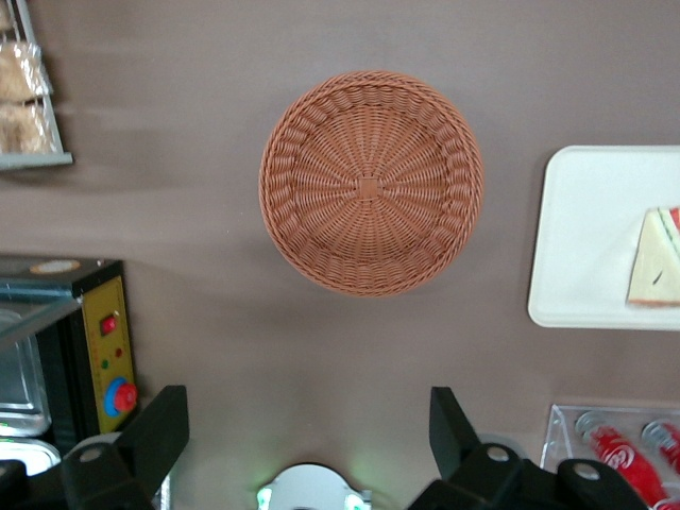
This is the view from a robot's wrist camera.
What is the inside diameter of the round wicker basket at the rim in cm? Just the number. 27.5
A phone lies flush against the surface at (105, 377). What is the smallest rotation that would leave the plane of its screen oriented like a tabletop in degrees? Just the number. 89
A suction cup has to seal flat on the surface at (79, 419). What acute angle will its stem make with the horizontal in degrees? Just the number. 62
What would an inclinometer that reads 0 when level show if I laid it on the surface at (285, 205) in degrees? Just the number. 55
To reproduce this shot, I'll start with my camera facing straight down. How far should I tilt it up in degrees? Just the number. 15
